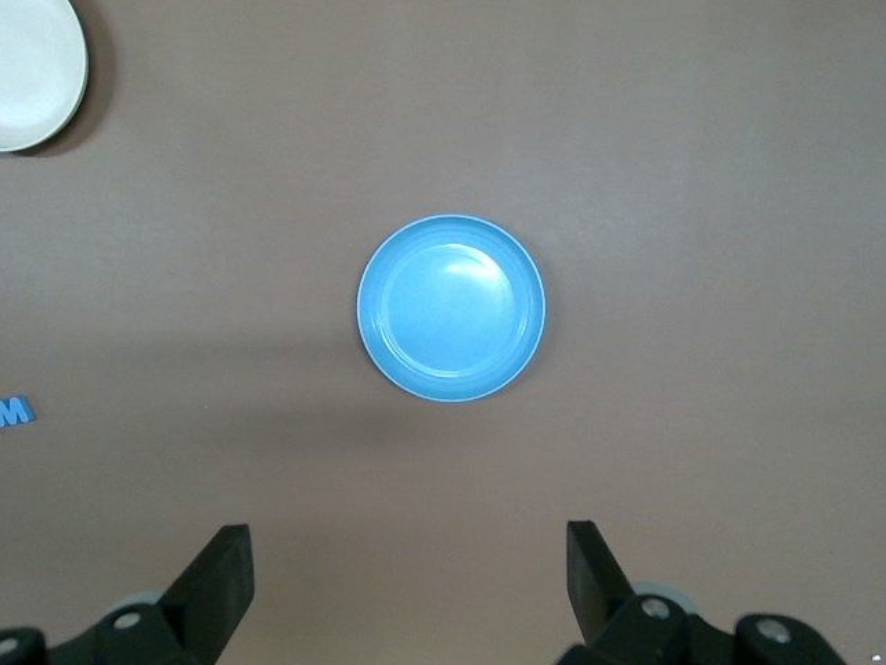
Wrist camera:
### Is the blue plate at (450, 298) on the gripper's right or left side?
right

### How big a vertical shift, in the tool frame, aims the gripper at the blue plate (centimetres)? A rough figure will do.
5 up

### The blue plate — how far ahead of the fingertips along the approach axis (centimetres)? A rough figure will do. Leave out the unit.
42

